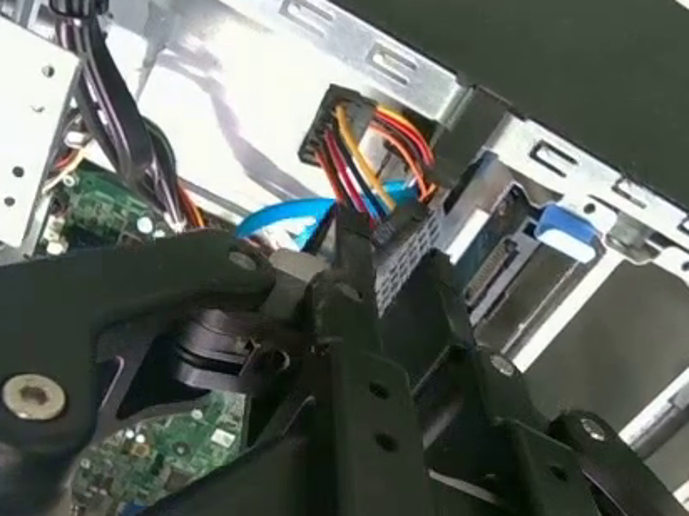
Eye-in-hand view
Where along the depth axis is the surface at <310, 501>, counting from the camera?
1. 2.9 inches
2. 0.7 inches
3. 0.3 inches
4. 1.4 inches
1
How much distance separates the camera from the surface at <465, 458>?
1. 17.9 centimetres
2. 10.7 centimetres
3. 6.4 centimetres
2
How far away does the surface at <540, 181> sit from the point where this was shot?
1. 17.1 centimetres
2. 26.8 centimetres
1
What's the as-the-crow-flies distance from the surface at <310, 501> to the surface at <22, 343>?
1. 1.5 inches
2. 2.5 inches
1
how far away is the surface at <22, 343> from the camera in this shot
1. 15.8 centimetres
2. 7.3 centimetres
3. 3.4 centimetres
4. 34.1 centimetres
2
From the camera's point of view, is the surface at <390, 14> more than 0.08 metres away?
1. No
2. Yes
2
